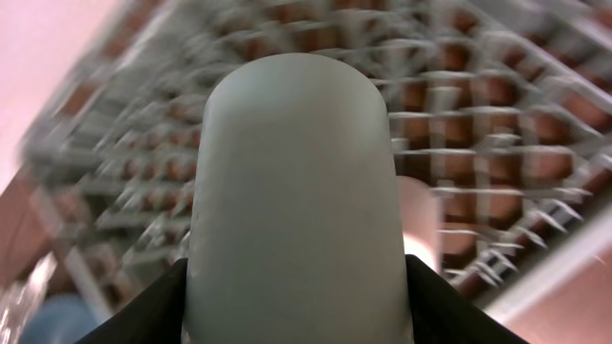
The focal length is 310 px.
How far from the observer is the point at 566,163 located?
0.265 metres

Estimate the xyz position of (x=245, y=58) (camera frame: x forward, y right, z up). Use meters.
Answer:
(0.375, -0.070, 0.135)

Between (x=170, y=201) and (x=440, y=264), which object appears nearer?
(x=440, y=264)

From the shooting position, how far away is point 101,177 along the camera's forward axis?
1.460ft

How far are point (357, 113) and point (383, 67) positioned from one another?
0.829ft

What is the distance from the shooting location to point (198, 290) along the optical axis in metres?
0.076

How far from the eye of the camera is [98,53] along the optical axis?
0.359 metres

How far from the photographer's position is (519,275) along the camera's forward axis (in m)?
0.263

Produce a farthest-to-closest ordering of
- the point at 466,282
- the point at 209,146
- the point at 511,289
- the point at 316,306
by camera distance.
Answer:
the point at 466,282, the point at 511,289, the point at 209,146, the point at 316,306

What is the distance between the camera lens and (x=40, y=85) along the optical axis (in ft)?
1.525

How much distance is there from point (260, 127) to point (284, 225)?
26 millimetres

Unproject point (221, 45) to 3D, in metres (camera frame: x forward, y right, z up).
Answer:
(0.382, -0.101, 0.155)

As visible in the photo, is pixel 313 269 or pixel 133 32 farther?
pixel 133 32

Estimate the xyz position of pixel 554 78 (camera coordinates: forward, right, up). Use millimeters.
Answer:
(265, 217, 79)

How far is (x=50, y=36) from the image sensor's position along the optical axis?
43.0 centimetres

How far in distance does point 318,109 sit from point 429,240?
0.172 metres

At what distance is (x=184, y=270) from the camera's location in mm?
85

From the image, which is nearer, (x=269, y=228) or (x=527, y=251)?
(x=269, y=228)

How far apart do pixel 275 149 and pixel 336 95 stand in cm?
2.3

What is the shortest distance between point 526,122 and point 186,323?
314mm

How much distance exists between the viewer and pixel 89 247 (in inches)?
13.78

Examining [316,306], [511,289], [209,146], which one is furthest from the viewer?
[511,289]

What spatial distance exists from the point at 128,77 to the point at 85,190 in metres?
0.160
